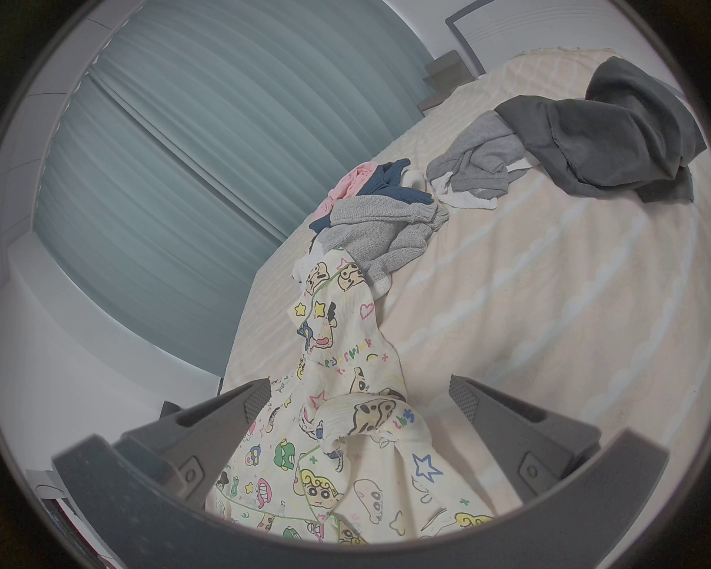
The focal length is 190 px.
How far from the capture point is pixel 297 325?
0.298 metres

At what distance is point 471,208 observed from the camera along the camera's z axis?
0.839 ft

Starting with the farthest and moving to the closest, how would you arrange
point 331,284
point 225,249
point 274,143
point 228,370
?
point 225,249, point 274,143, point 228,370, point 331,284

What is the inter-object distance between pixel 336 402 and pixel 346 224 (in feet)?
0.831

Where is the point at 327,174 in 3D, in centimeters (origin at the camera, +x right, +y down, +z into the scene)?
(-17.1, -68.6, 109.4)

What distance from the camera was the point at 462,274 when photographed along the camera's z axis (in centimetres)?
21.1

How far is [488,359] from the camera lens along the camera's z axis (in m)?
0.143

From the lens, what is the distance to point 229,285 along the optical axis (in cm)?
127.6

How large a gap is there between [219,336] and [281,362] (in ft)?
5.089

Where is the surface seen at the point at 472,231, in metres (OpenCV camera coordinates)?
(0.161, -0.072, 0.233)

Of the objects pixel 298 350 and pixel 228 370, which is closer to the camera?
pixel 298 350

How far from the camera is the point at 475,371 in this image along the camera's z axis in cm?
14.5

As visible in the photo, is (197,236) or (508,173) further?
(197,236)

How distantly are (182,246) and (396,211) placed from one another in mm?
1459

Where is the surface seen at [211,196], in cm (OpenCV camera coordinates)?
(-88.5, -53.7, 94.0)

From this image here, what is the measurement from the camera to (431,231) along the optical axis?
0.279 metres

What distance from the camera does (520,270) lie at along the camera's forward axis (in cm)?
16.1

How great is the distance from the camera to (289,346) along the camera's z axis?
37.9 cm

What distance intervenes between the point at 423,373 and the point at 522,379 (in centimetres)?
9.3

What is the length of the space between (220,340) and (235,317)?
0.320m

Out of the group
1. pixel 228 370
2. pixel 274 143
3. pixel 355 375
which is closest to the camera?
pixel 355 375

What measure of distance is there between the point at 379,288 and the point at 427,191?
0.231 meters
